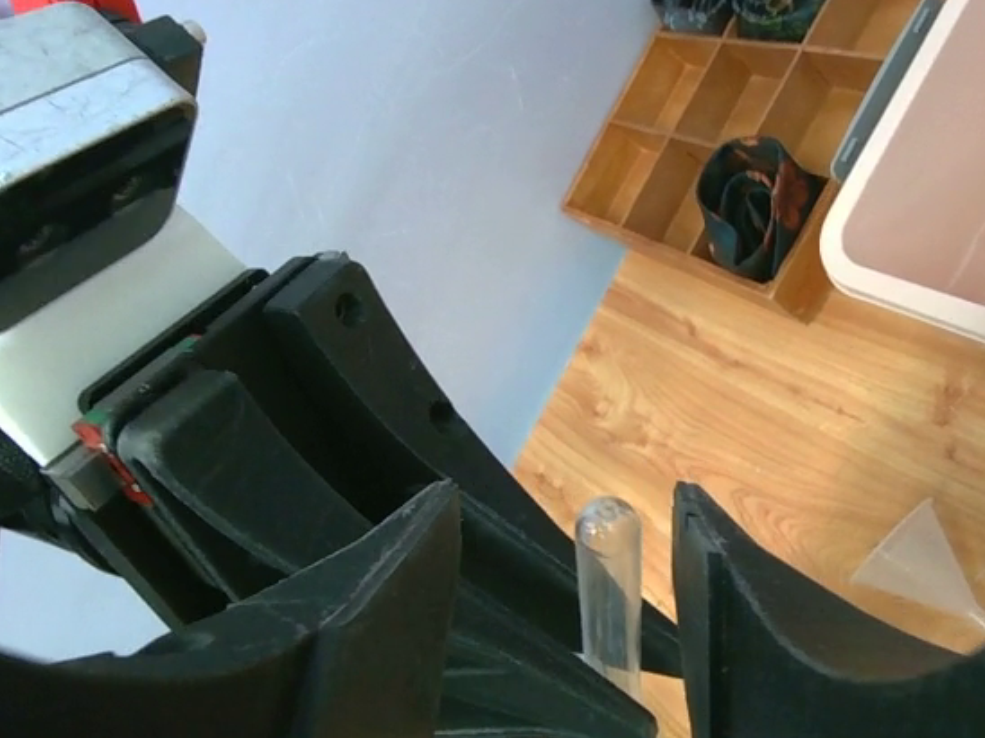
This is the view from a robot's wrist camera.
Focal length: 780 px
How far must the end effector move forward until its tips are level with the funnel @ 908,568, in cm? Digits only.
11.8
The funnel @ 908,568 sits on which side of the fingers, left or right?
right
